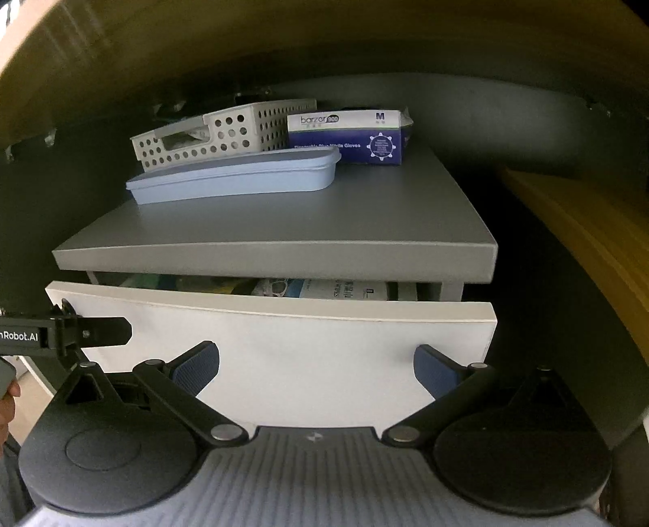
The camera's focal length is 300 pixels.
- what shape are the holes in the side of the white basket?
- small and round
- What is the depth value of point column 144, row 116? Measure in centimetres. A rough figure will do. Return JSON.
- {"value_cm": 44}
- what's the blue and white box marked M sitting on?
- grey top of a drawer unit
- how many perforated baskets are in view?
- There is one perforated basket.
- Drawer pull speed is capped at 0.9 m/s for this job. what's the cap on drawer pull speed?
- 0.9 m/s
